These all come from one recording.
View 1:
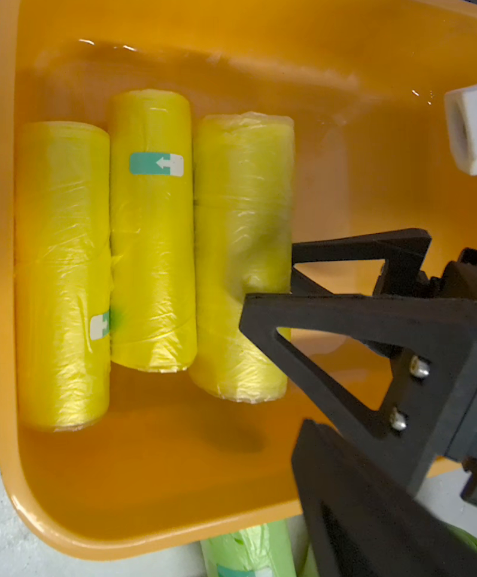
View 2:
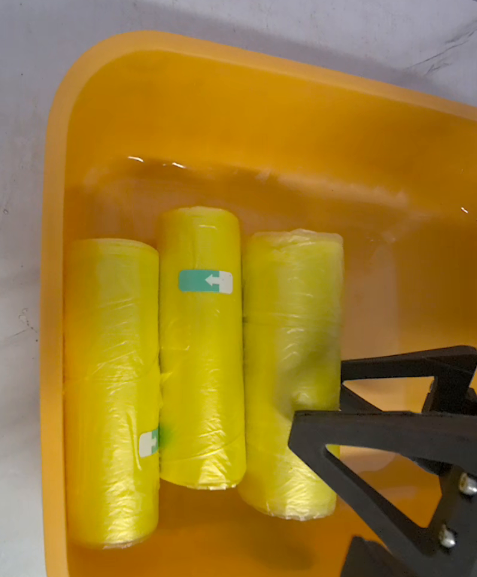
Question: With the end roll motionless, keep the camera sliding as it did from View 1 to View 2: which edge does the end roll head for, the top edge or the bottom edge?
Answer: the bottom edge

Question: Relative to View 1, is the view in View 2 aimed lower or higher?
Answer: higher

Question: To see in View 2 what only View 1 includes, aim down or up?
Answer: down

